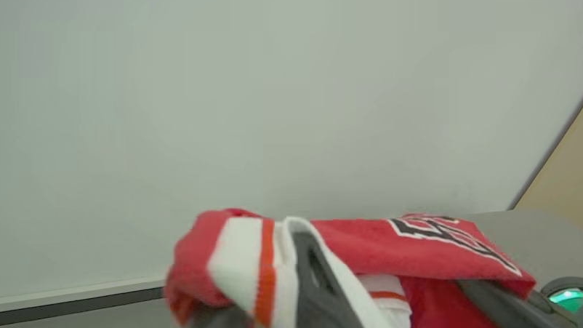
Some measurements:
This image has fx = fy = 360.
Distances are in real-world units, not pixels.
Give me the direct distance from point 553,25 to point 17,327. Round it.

152cm

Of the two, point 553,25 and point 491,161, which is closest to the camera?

point 553,25

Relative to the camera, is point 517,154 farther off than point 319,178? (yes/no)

yes

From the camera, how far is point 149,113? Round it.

60cm

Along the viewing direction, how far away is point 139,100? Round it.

58cm

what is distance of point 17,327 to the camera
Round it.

63cm

